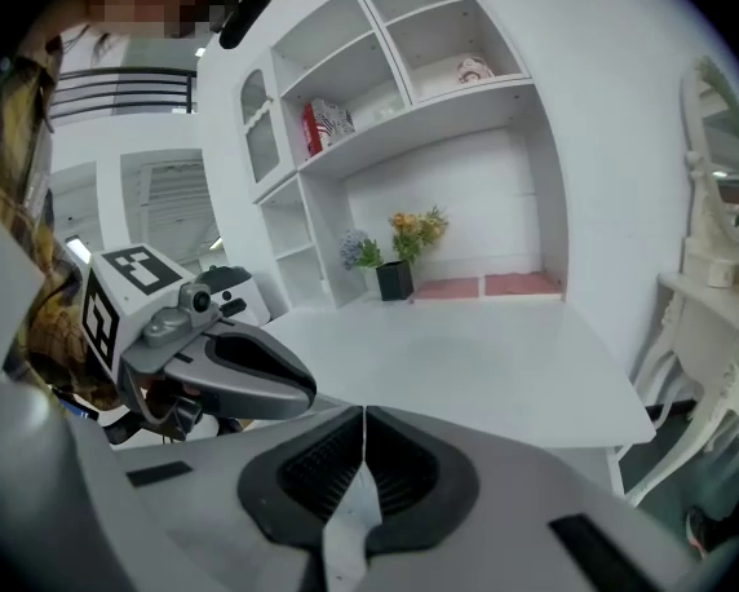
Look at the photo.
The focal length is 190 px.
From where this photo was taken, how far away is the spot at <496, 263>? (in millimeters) 593mm
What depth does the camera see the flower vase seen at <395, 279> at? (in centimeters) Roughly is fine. 61cm
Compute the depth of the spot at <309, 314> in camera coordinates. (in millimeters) 725mm
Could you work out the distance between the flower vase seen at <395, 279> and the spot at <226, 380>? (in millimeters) 548mm
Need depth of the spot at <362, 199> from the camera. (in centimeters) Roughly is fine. 76cm
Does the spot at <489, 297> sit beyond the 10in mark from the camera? yes
